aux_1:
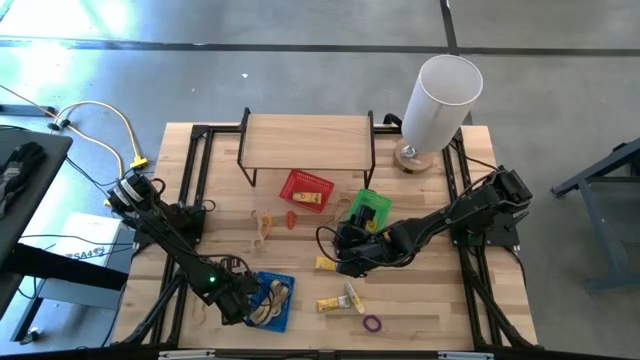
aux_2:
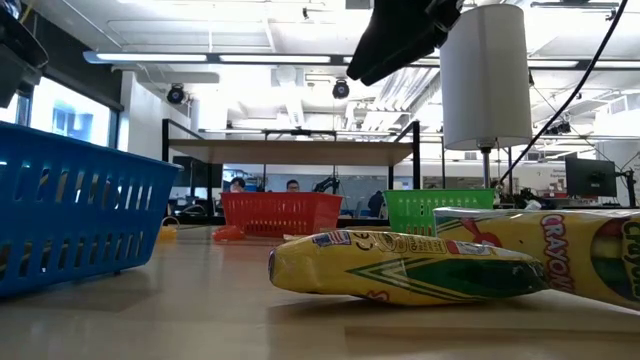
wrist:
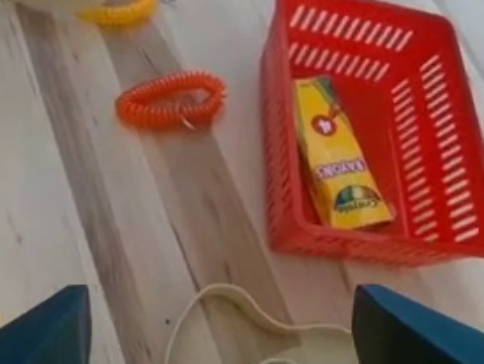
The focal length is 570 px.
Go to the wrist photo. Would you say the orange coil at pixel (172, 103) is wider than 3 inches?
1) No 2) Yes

1

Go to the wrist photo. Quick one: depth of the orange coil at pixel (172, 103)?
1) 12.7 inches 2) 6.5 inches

1

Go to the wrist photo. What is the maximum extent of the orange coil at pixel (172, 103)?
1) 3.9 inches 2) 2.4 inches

2

